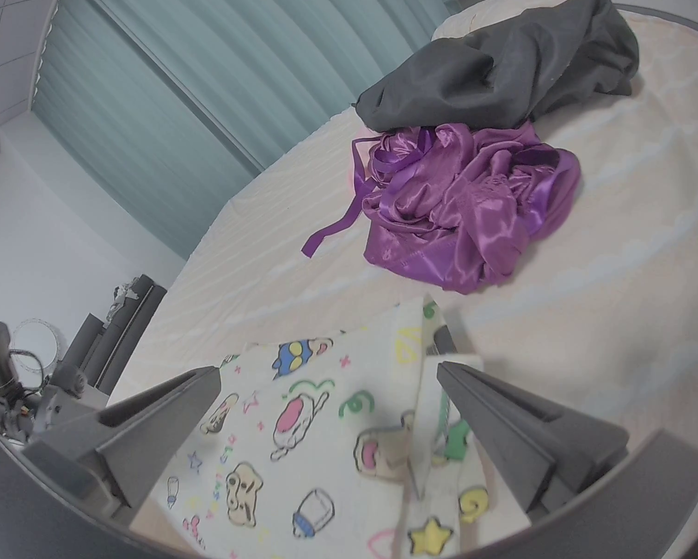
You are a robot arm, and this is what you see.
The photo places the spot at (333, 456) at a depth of 11.5 centimetres.
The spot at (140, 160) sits 139.8 centimetres from the camera.
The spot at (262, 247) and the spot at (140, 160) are 200.5 centimetres apart.
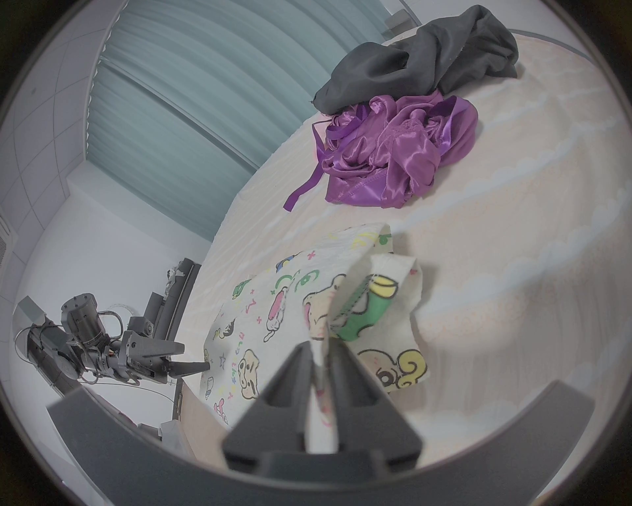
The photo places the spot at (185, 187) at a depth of 164.2 centimetres.
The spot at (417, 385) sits 7.9 centimetres from the camera.
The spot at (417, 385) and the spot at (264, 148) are 172.8 centimetres apart.
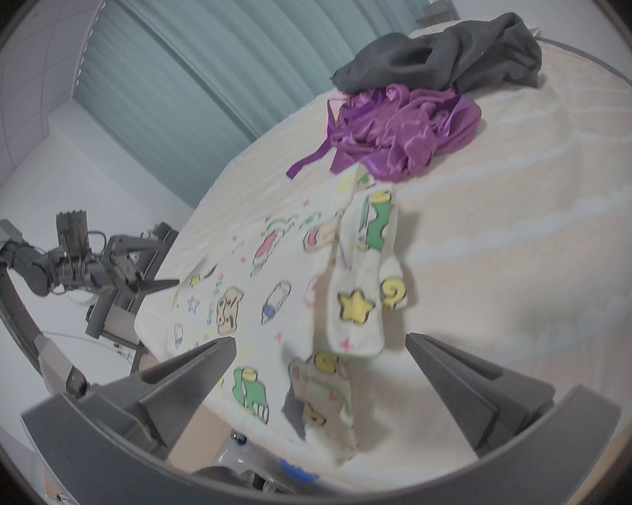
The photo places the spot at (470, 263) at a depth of 10.7 centimetres.
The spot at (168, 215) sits 204.9 centimetres from the camera.
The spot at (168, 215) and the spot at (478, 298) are 289.0 centimetres apart.
